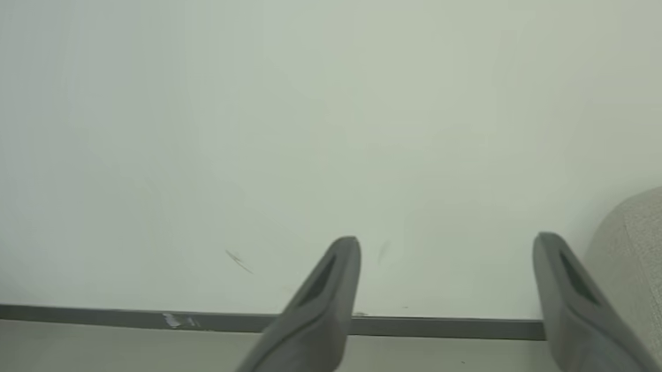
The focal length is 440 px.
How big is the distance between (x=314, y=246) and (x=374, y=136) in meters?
0.223

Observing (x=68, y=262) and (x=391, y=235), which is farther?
(x=68, y=262)

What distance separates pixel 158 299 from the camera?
35.37 inches

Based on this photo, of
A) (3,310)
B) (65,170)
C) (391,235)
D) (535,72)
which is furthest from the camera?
(3,310)

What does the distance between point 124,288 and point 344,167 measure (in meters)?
0.559

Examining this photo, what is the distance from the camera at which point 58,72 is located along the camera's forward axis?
0.683 meters

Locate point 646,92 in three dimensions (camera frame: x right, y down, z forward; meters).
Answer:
(0.329, -0.103, 0.415)

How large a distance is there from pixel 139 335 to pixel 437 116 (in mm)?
757

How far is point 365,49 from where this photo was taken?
0.510 meters

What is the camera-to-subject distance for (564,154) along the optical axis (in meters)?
0.482

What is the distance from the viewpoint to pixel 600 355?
6.3 centimetres

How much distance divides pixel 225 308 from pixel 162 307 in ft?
0.468

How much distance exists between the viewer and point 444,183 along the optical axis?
0.561 meters

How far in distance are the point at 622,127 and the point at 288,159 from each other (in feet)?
1.379

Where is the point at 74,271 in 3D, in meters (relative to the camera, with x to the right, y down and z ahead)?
(-0.483, 0.167, 0.930)

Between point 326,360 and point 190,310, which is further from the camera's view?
point 190,310

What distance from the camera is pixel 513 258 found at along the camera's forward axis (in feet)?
1.909

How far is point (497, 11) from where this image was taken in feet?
1.435

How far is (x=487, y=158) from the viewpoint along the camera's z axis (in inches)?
20.50

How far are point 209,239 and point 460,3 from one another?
532mm

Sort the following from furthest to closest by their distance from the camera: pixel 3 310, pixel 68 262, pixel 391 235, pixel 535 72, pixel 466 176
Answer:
1. pixel 3 310
2. pixel 68 262
3. pixel 391 235
4. pixel 466 176
5. pixel 535 72

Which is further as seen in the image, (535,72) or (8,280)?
(8,280)

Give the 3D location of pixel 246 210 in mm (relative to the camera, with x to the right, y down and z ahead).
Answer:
(-124, 39, 706)
